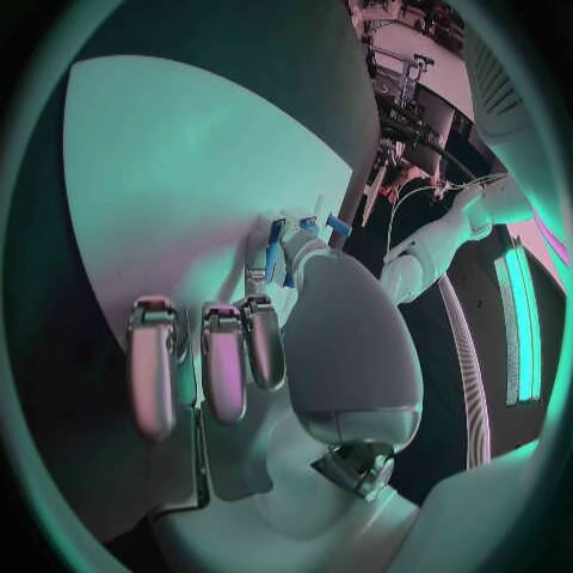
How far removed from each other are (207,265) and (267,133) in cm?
8.0

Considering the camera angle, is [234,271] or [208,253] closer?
[208,253]

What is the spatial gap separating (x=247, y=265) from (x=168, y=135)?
0.298 ft

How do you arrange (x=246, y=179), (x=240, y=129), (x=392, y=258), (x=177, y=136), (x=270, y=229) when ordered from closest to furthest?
(x=177, y=136) < (x=240, y=129) < (x=246, y=179) < (x=270, y=229) < (x=392, y=258)

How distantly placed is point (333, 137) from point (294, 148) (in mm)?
87

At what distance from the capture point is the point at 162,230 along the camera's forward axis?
6.3 cm

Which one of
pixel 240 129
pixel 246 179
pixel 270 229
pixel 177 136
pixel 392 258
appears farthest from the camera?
pixel 392 258

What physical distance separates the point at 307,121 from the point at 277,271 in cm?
11.8

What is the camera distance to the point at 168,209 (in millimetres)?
61

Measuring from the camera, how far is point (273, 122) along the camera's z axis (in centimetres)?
8.6

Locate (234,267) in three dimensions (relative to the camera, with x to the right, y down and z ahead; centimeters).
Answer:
(-3.6, -1.1, 12.3)

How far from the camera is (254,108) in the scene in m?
0.07

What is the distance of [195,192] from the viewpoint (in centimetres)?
6.9

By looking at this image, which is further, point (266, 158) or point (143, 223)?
point (266, 158)

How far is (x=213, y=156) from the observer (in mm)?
68

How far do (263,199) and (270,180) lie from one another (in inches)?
0.51

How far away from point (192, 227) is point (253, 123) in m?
0.06

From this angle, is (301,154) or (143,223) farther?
(301,154)

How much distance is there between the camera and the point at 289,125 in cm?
9.8

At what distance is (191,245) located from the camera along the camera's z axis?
0.265ft

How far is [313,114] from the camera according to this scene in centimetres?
11.1

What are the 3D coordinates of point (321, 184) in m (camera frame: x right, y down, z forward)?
(0.052, -0.105, 0.191)

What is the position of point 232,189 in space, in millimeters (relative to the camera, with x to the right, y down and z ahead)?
(-29, -46, 88)
